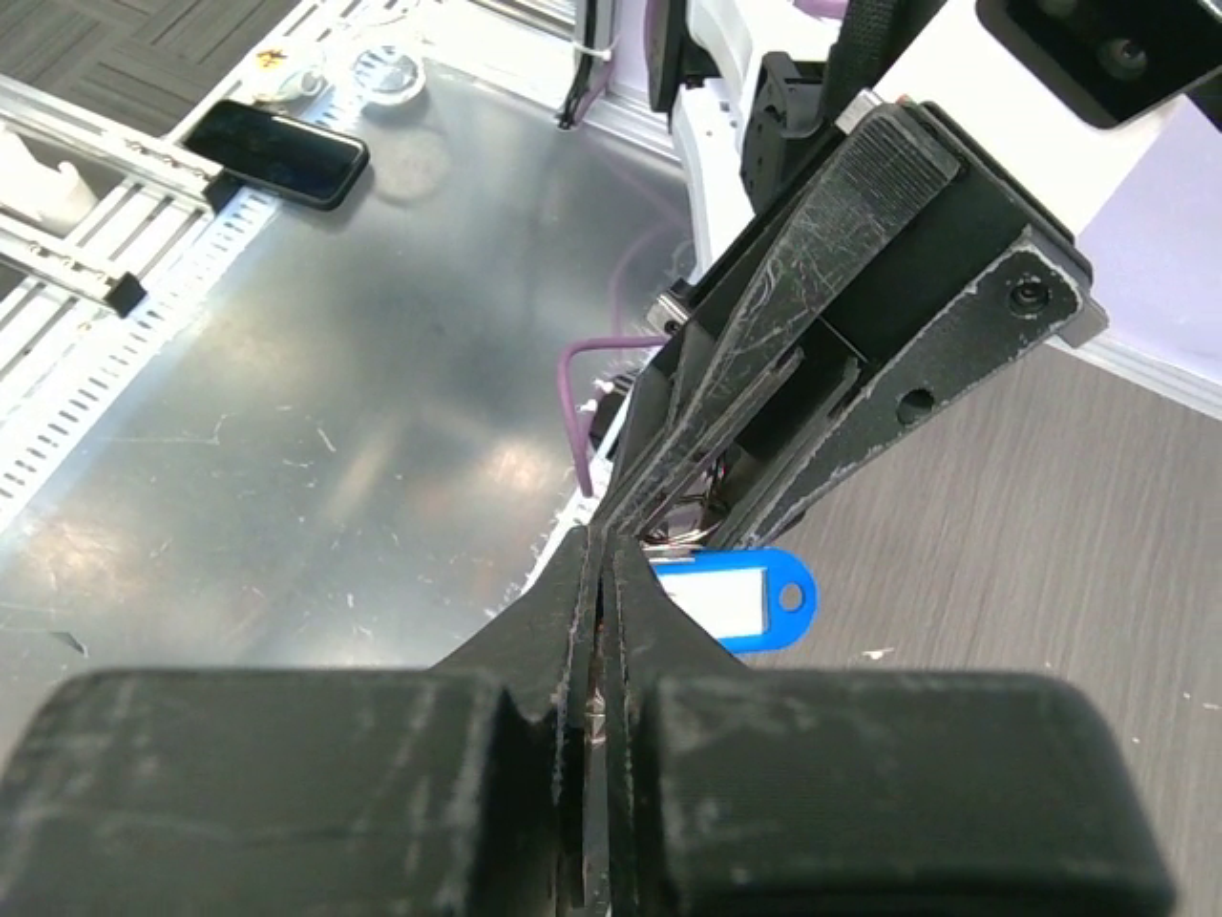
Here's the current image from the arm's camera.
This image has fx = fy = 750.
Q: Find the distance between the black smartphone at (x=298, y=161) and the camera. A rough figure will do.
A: About 63 cm
